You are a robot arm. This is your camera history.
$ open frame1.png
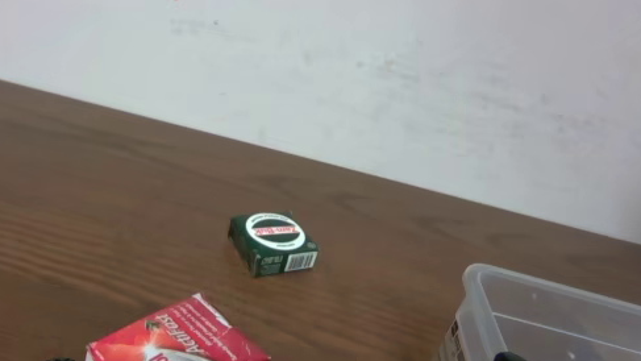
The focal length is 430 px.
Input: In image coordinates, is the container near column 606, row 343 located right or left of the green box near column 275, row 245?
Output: right
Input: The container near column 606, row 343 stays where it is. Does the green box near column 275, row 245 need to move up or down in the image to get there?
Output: down
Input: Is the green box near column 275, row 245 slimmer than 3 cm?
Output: no
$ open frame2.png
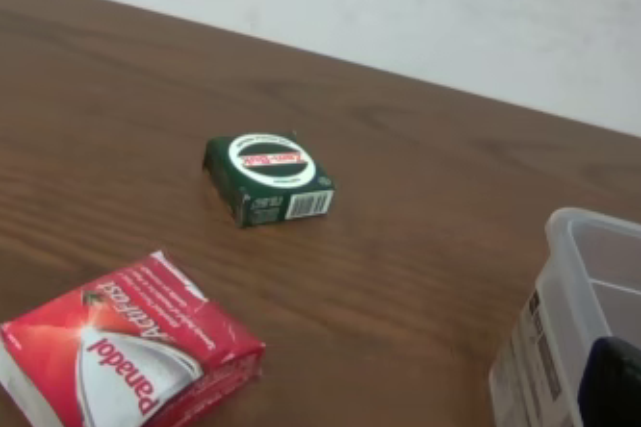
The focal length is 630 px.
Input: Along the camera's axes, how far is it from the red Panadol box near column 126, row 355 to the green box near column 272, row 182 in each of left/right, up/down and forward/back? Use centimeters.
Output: right: 5.7 cm, up: 6.1 cm, forward: 13.4 cm
